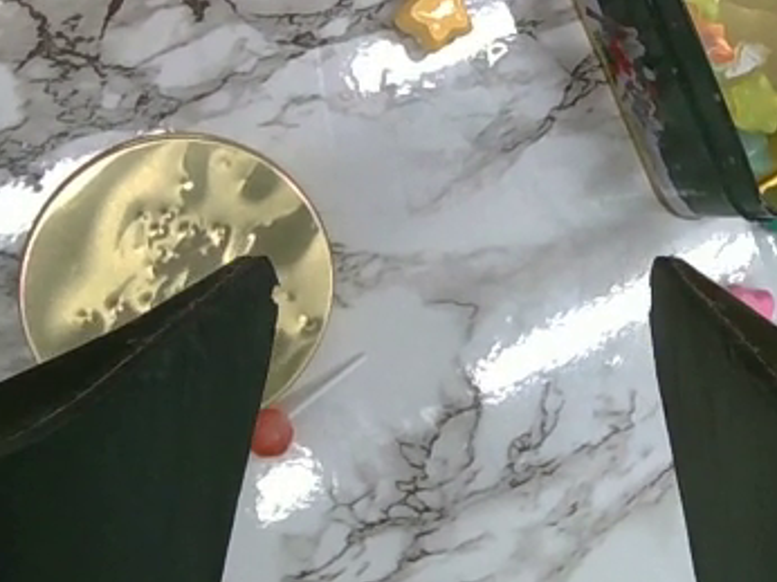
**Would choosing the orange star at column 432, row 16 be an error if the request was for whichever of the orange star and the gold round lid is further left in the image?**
yes

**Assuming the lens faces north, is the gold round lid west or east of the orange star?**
west

